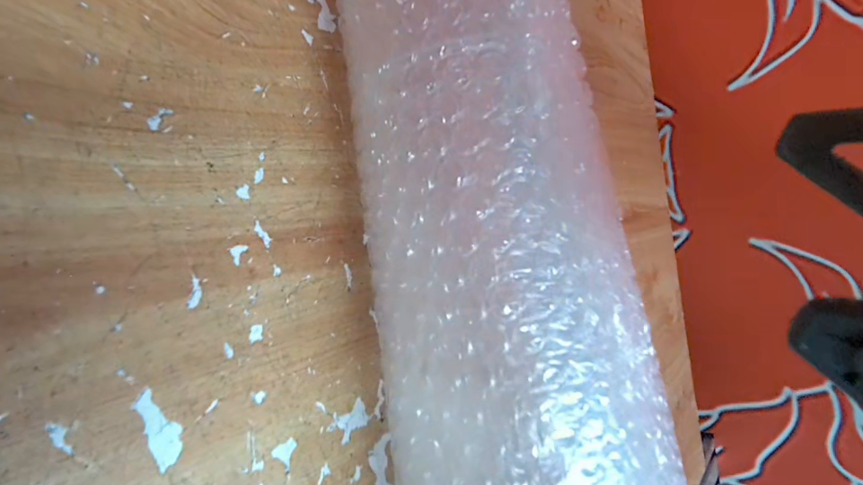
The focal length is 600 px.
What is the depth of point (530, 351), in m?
0.186
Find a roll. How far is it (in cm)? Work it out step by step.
Pixel: (484, 233)
Opposite edges: (377, 325), (641, 291)
Size in the image = sqrt((641 - 377)^2 + (325 - 291)^2) = 266 px
True size: about 9.1 cm
Distance from the camera = focal length * true size / size in the image = 600 * 9.1 / 266 = 20.5 cm
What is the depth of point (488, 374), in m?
0.186
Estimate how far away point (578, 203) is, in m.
0.202
